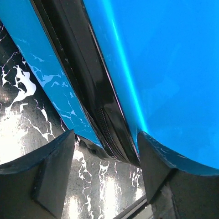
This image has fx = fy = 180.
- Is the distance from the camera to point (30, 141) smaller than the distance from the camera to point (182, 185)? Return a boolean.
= false
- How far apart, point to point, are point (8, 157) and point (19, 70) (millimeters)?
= 109
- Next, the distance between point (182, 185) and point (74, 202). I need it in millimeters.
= 290
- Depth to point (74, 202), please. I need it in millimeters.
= 303
